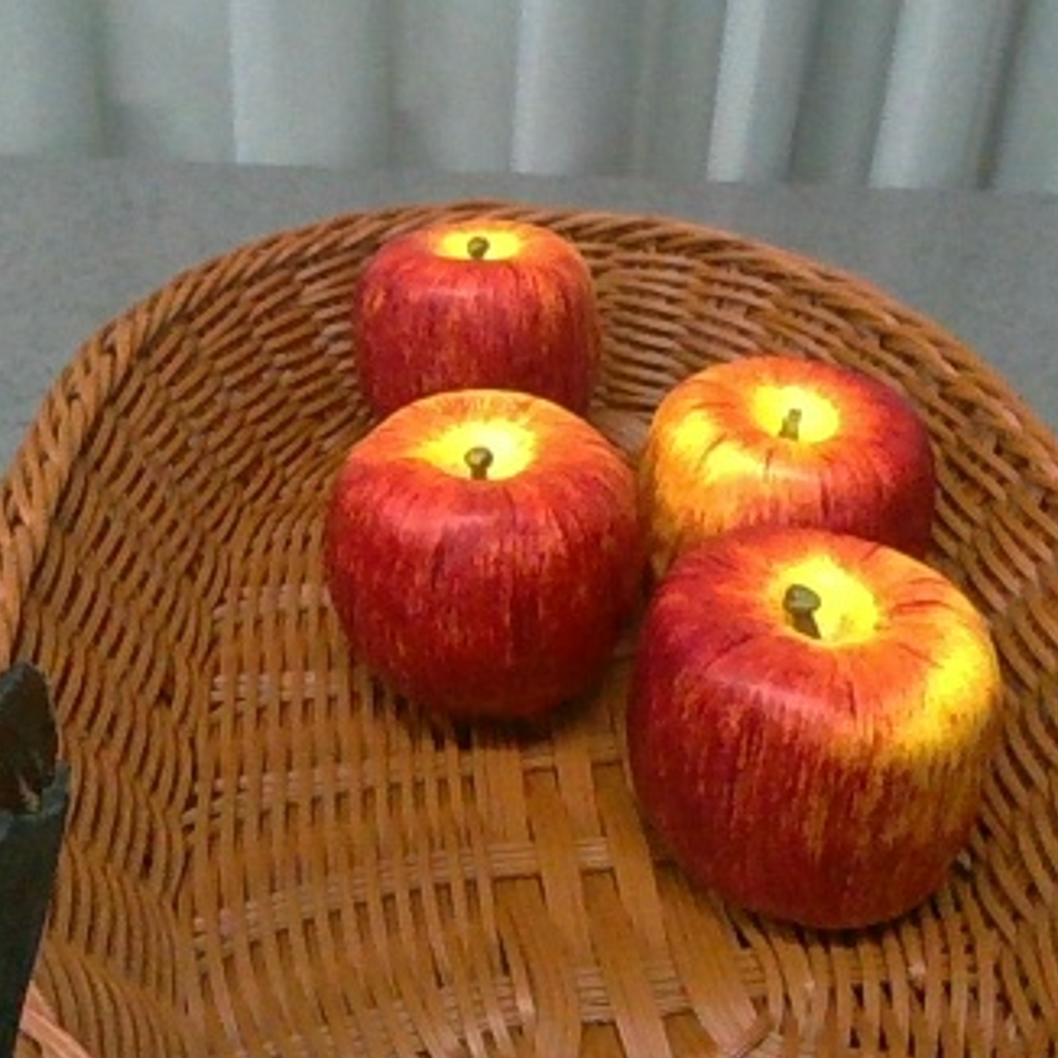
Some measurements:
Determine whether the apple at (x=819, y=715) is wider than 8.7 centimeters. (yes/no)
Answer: No
